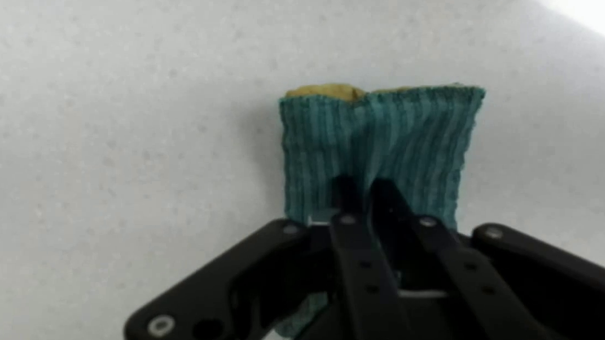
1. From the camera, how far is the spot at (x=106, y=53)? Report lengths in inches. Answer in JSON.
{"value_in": 7}
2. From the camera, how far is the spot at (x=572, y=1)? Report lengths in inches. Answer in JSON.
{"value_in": 7}
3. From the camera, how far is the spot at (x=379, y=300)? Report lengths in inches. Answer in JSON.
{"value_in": 3}
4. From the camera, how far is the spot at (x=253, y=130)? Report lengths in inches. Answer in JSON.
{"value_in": 7}
